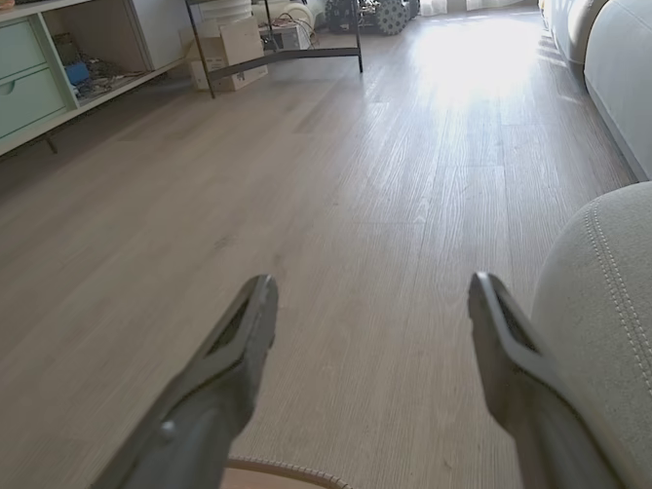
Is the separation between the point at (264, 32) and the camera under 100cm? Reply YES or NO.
NO
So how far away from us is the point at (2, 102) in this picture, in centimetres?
It's 147.9cm away.
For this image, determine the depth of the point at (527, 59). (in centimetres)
Approximately 195.3cm.
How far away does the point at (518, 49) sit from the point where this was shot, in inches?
That's 83.3in.
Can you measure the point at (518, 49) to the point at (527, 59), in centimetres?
That's roughly 20.1cm.
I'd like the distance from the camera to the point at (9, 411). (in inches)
Its depth is about 31.6in.
